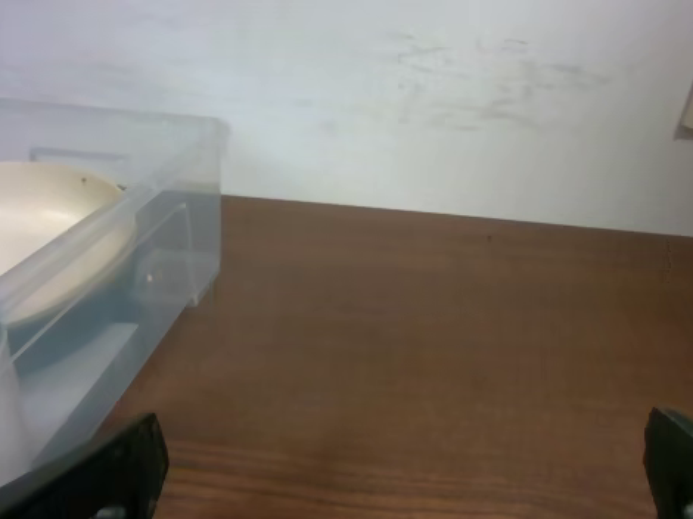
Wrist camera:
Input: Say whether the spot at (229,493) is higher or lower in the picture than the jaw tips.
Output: Lower.
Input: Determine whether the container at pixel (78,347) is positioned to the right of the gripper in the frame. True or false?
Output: False.
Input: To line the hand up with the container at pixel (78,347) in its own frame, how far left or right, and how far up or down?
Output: 16.6 cm left, then 7.2 cm down.
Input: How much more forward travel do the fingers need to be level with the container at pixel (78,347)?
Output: 13.5 cm.
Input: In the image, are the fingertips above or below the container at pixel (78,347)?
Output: Below.
